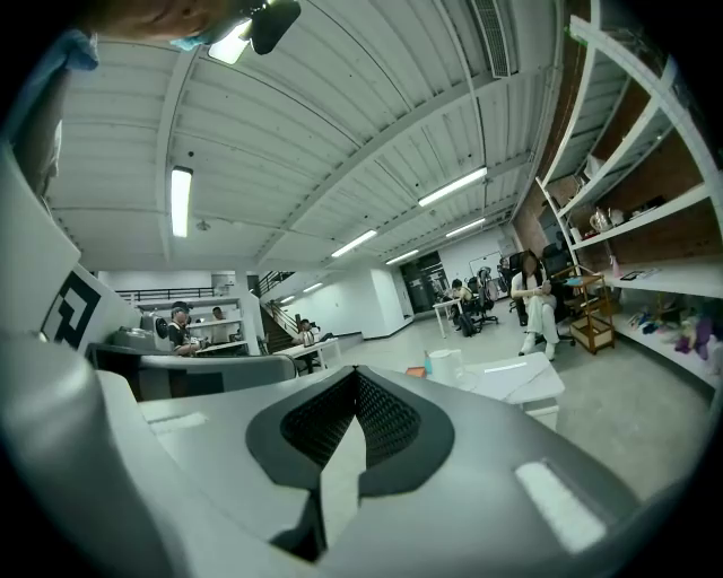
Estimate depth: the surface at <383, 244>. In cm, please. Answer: ~513 cm
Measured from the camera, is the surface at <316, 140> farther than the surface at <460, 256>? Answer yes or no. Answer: No
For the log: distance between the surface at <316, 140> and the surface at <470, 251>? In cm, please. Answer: ~527 cm
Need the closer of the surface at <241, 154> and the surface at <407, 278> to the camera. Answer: The surface at <241, 154>
